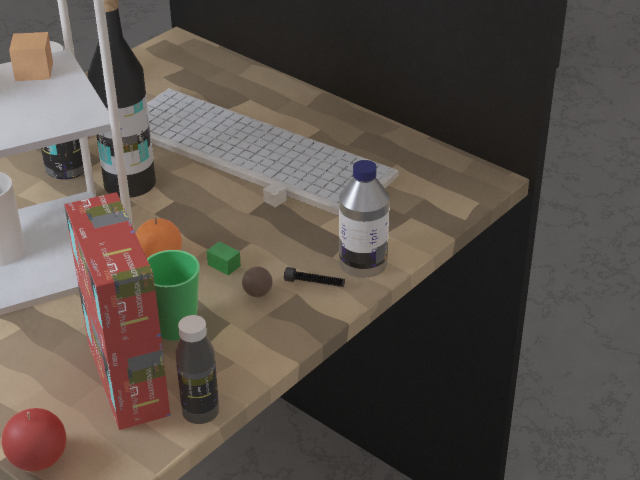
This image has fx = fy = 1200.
Input: Looking at this photo, what's the depth of the cup at <178, 295>, in m? Use a full sentence.
Output: The range from the camera to the cup at <178, 295> is 1.43m.
Input: How far away from the viewer does the bolt at <312, 277> sit, in m? Use a full sentence.
Output: The camera is separated from the bolt at <312, 277> by 1.56m.
Input: what is distance of the block at <223, 258> to the camera
In m, please. Use a full sentence.
Output: The camera is separated from the block at <223, 258> by 1.58m.
Input: From this vantage point, how far off is pixel <154, 351>, in m? Use a full sentence.
Output: Pixel <154, 351> has a depth from the camera of 1.32m.
Input: Estimate the camera's range to the box at <119, 309>. In m, please. Use a full sentence.
Output: Judging by eye, the box at <119, 309> is 1.27m from the camera.
Input: Please report the distance between the lens and pixel <327, 199>. In m, please. Use a full sentence.
Output: The camera's distance to pixel <327, 199> comes out to 1.70m.
Input: Identify the one closer to the camera: pixel <48, 249> or pixel <81, 230>. Use a full sentence.
Output: Of pixel <48, 249> and pixel <81, 230>, the camera is closer to pixel <81, 230>.
